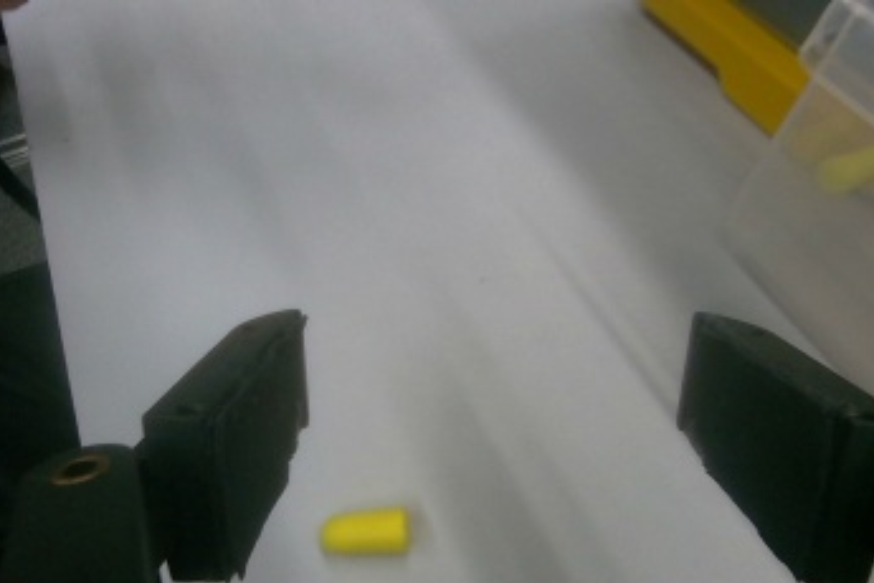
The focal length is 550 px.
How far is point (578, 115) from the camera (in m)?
0.241
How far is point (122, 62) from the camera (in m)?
0.262
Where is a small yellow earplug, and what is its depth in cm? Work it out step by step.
Position in the image: (368, 531)
Edges: (323, 531), (411, 531)
Size in pixels = 411 − 323 = 88 px
True size ≈ 2.5 cm
Depth = focal length × true size ÷ size in pixels = 550 × 2.5 ÷ 88 = 15.6 cm
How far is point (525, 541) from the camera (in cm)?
16.1
